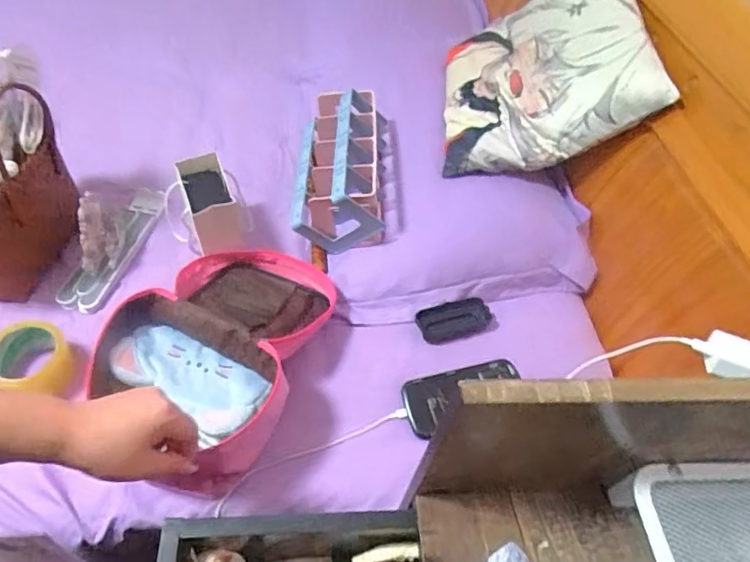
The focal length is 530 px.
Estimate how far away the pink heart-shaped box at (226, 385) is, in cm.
72.6
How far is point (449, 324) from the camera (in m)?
0.79
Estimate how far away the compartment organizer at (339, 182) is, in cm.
90.2
